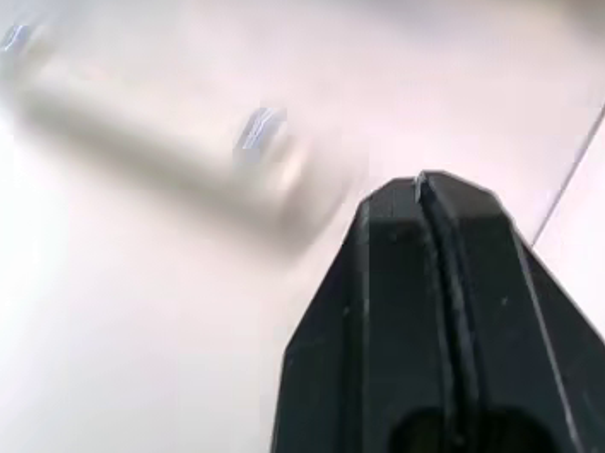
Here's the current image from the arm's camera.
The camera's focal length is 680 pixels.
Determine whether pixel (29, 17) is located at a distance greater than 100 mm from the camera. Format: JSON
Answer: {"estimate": true}
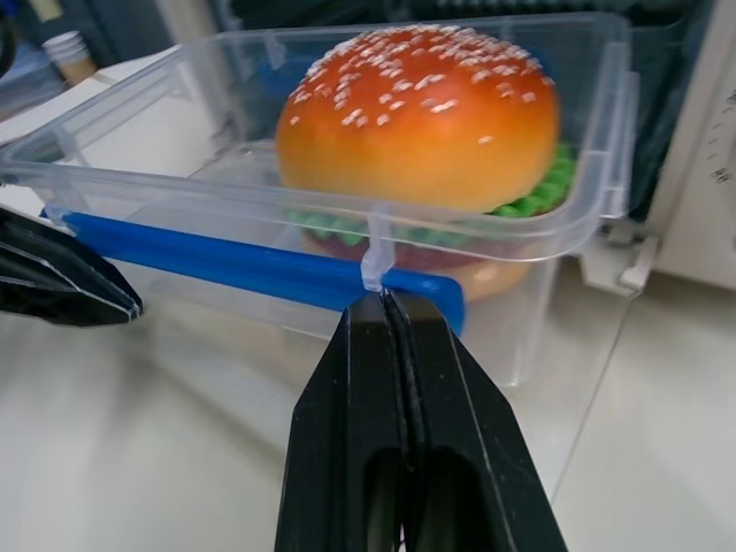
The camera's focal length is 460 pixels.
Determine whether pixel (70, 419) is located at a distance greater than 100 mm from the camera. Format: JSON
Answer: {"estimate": true}
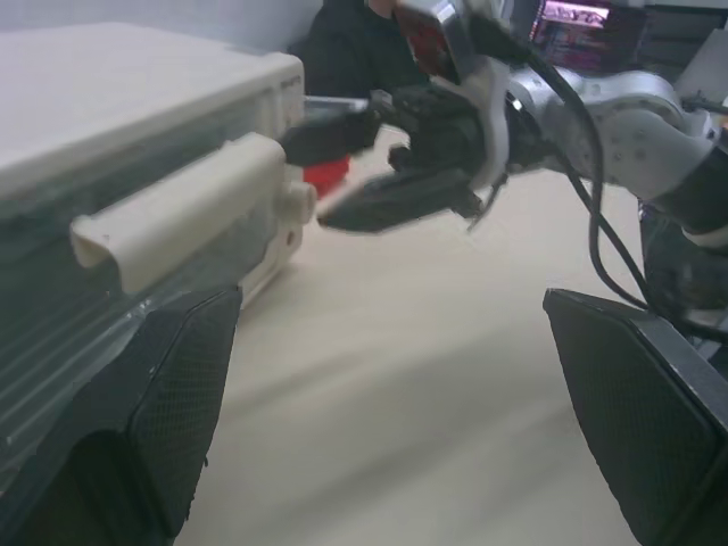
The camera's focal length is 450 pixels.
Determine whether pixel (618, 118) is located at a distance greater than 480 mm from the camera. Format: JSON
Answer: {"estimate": false}
